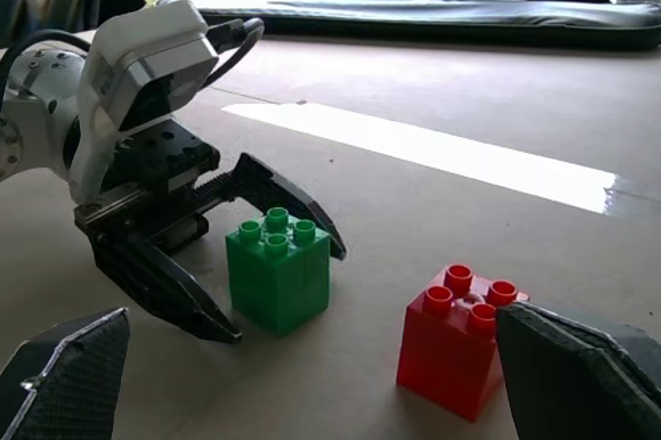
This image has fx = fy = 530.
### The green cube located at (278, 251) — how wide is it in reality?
Approximately 44mm.

